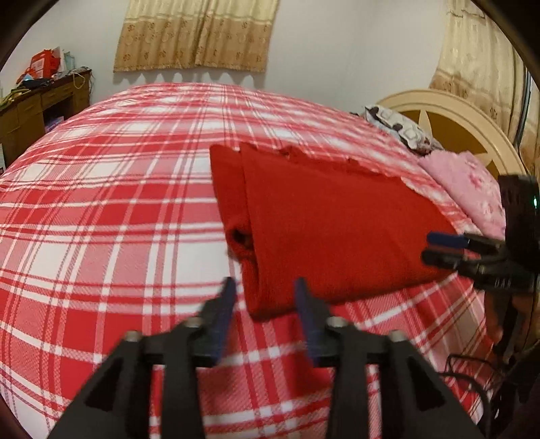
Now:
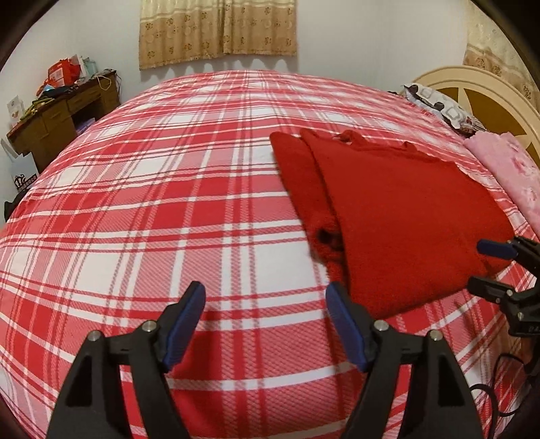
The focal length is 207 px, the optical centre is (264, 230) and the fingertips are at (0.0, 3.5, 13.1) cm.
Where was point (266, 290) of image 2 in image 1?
[184, 281]
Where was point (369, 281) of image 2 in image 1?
[280, 278]
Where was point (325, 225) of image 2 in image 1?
[239, 227]
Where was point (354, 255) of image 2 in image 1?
[264, 253]
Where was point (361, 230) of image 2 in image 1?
[275, 233]
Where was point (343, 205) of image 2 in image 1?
[260, 210]
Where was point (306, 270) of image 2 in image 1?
[223, 266]
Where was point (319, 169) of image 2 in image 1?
[244, 179]
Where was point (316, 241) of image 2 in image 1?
[231, 241]
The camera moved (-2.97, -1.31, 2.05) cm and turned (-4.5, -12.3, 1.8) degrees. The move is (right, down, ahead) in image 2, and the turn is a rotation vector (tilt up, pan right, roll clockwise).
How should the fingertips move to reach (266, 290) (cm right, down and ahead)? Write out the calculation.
Same point in image 1: (184, 281)
Lens distortion: too large to triangulate
Estimated depth ~ 14.2 cm
Right of the camera = (x - centre x) * depth / focal length = (266 - 264) * 14.2 / 207 = 0.1 cm
Down from the camera = (y - centre y) * depth / focal length = (290 - 230) * 14.2 / 207 = 4.1 cm
From the fingertips = (right, down, depth) - fingertips = (0.1, 4.1, 14.2) - (0.0, 3.5, 13.1) = (0.1, 0.6, 1.1) cm
Between the fingers? maybe
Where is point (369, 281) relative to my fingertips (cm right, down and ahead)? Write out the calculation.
Same point in image 1: (280, 278)
Lens distortion: too large to triangulate
Estimated depth ~ 13.6 cm
Right of the camera ~ 7.9 cm
Down from the camera ~ 3.8 cm
From the fingertips = (right, down, depth) - fingertips = (7.9, 3.8, 13.6) - (0.0, 3.5, 13.1) = (7.9, 0.3, 0.5) cm
Between the fingers? no
